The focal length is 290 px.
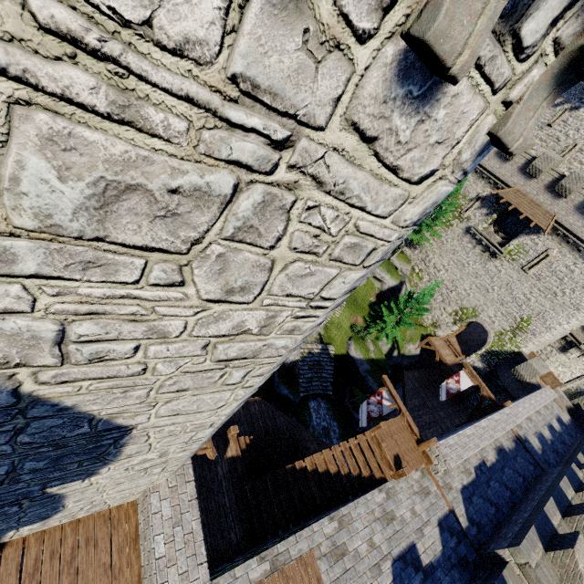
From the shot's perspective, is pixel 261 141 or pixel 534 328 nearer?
pixel 261 141

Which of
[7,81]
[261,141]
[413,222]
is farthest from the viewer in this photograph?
[413,222]

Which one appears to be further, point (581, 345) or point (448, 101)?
point (581, 345)

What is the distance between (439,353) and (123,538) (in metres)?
29.7

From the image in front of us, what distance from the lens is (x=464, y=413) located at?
27953 mm

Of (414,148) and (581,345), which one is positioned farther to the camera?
(581,345)

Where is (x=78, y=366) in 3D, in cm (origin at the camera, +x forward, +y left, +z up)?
(218, 159, -55)

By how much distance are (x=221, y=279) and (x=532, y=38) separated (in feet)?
7.02

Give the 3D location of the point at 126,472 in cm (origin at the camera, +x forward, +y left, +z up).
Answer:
(479, 271, -295)

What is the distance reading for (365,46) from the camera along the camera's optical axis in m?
1.22

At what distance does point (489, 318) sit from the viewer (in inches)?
1128

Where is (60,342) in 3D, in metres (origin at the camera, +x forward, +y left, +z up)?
(1.92, 1.52, -0.33)

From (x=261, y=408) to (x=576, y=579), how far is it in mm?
13616

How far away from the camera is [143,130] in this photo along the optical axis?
1.16m

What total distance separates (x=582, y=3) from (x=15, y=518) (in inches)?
322

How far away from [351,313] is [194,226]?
28.2m

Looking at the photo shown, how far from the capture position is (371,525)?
945 cm

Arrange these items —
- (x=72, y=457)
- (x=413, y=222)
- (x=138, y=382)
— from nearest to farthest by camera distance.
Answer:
(x=413, y=222) < (x=138, y=382) < (x=72, y=457)

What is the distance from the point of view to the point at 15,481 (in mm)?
3422

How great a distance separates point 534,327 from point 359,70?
32768 mm

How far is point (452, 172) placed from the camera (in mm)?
2016

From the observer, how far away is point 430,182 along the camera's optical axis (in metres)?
2.01

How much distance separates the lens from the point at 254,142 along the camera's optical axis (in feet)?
4.47
